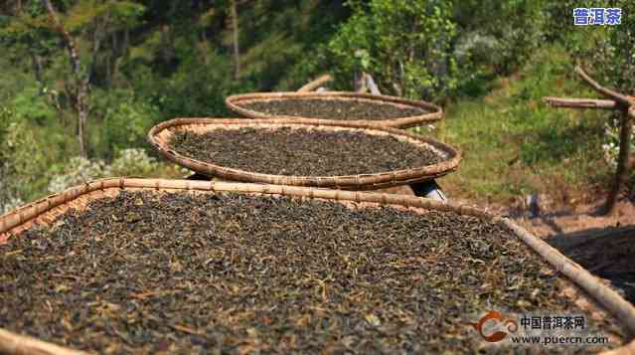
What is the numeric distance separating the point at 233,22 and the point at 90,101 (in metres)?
6.10

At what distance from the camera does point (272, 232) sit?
275cm

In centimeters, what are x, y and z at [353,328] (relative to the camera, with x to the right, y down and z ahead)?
(11, 45, 197)

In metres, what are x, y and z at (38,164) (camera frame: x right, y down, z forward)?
(-5.00, -0.23, 11.90)

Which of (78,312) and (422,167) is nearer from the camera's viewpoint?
(78,312)

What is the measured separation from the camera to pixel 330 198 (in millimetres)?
3203

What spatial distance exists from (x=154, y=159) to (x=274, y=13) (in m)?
14.2

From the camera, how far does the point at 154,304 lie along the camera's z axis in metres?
2.04

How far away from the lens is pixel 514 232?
2814mm

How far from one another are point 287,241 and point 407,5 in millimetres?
6452

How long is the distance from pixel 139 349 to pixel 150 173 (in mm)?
8453

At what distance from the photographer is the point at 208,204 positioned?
10.0ft

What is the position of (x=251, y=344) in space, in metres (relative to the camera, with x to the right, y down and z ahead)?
(-0.18, 0.46, 1.84)

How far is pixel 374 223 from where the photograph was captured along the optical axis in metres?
2.94

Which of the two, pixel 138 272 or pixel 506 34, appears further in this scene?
pixel 506 34

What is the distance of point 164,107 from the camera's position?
50.6ft

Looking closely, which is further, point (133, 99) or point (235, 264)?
point (133, 99)

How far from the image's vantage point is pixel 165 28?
27.0m

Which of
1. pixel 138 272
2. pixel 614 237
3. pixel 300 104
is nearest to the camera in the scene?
pixel 138 272

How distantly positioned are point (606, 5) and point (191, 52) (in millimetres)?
18156

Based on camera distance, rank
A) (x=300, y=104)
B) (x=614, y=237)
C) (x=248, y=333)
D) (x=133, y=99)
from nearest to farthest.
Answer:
(x=248, y=333) < (x=614, y=237) < (x=300, y=104) < (x=133, y=99)

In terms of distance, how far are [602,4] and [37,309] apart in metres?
7.68

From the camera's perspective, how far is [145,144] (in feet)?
46.9
